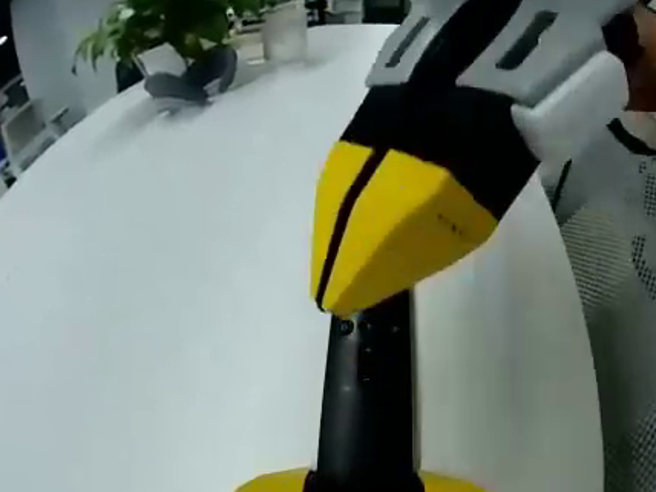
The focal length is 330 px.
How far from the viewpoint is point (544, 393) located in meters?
0.120

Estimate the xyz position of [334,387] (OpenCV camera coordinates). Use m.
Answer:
(0.002, 0.056, 0.121)

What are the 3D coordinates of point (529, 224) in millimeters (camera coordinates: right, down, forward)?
(144, -21, 203)

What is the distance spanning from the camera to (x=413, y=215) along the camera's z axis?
0.219 feet

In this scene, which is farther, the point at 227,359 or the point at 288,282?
the point at 288,282

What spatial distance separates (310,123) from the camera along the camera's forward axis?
0.346 m

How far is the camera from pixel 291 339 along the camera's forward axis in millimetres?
160

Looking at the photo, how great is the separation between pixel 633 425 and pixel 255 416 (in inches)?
8.48

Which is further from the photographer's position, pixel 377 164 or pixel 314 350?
pixel 314 350

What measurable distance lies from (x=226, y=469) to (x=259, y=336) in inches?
2.80

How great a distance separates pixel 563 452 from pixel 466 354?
0.235 ft

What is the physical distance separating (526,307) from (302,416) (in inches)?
5.29

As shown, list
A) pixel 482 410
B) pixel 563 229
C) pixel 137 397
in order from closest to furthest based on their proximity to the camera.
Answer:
pixel 482 410, pixel 137 397, pixel 563 229

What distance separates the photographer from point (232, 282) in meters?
0.193

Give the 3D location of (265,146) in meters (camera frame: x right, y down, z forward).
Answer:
(-0.064, -0.103, 0.317)

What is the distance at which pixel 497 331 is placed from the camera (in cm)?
14.8

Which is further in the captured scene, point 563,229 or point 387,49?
point 563,229

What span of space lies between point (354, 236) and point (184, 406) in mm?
129

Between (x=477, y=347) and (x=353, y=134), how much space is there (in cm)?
11.8

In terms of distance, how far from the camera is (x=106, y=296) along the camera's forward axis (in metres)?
0.200

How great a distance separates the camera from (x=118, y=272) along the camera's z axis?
217 mm

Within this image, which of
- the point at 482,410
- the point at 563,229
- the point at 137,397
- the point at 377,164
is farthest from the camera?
the point at 563,229

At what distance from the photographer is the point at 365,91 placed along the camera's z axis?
0.417 metres
